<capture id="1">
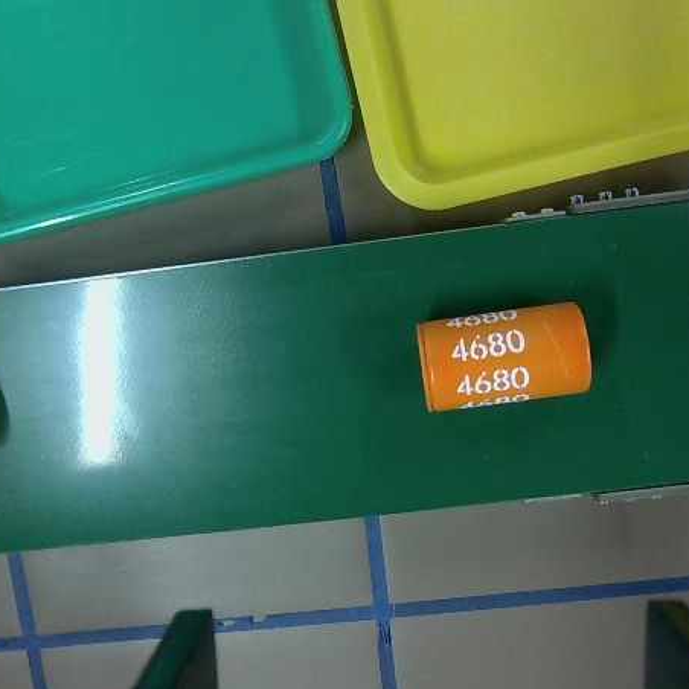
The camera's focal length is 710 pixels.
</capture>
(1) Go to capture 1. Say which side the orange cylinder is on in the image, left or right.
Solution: right
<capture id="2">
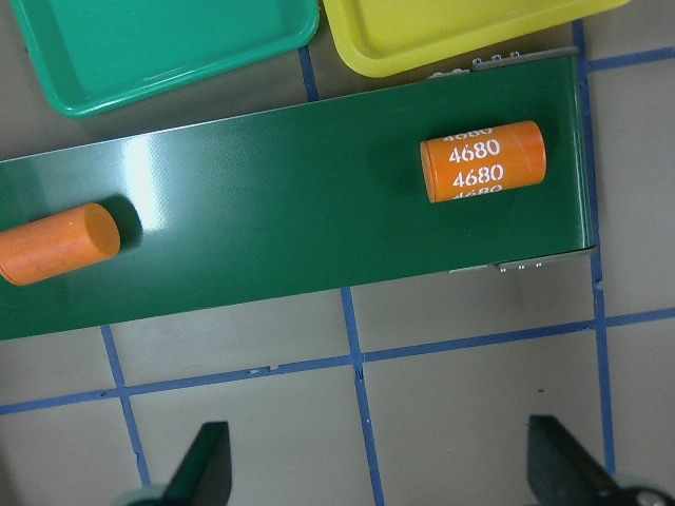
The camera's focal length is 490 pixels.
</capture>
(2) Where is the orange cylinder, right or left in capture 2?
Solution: left
